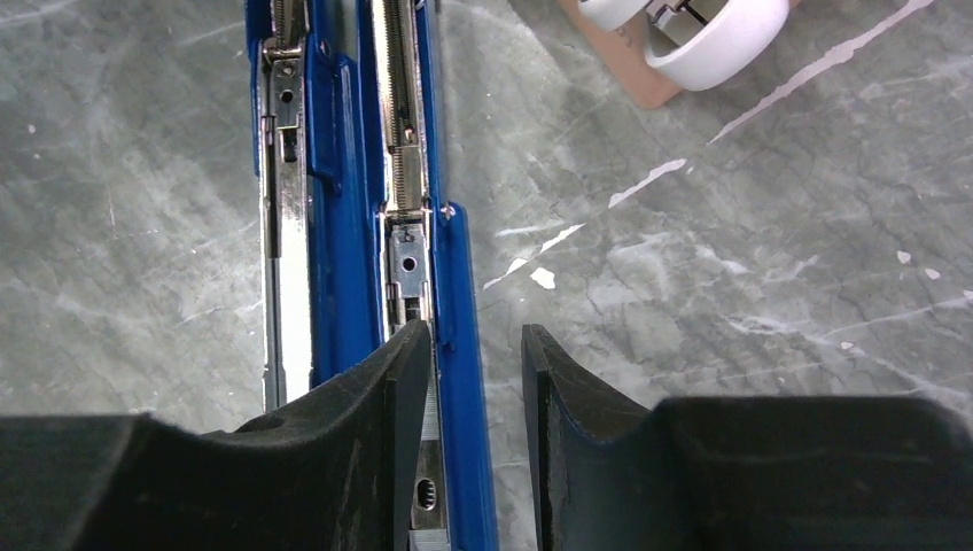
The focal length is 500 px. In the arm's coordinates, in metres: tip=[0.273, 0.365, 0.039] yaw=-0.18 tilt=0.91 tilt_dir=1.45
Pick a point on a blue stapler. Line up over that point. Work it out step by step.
Blue stapler: at (366, 240)
Where the gripper would land: (486, 328)
Offset right in the picture ≈ -0.042 m
Offset up in the picture ≈ 0.032 m
Picture right, in the arm's axes = (cos(yaw), sin(yaw)) = (cos(-0.18), sin(-0.18)) = (0.984, -0.179)
Picture up, in the arm's axes = (-sin(yaw), cos(yaw)) = (0.179, 0.984)
Move = offset right · picture right + offset up · picture up = -0.042 · (0.984, -0.179) + 0.032 · (0.179, 0.984) = (-0.036, 0.039) m
Target = tip + move = (0.273, 0.365) + (-0.036, 0.039) = (0.237, 0.404) m
Distance to move = √((-0.036)² + 0.039²) = 0.053 m
Lined up already (within 0.02 m)? 0.053 ≥ 0.02, so no
